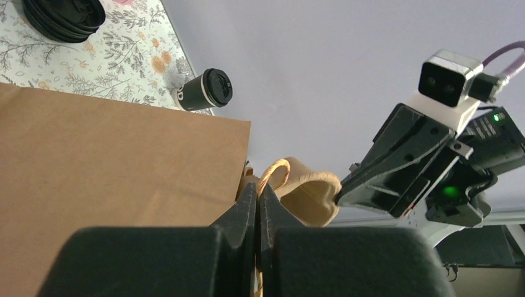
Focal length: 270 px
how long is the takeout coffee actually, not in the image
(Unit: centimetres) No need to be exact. 13 cm
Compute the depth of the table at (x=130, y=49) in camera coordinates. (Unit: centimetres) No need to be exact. 55 cm
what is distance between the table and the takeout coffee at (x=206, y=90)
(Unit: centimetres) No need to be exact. 17 cm
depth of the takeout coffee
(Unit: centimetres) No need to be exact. 58 cm
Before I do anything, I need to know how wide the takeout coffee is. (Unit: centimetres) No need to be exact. 7 cm
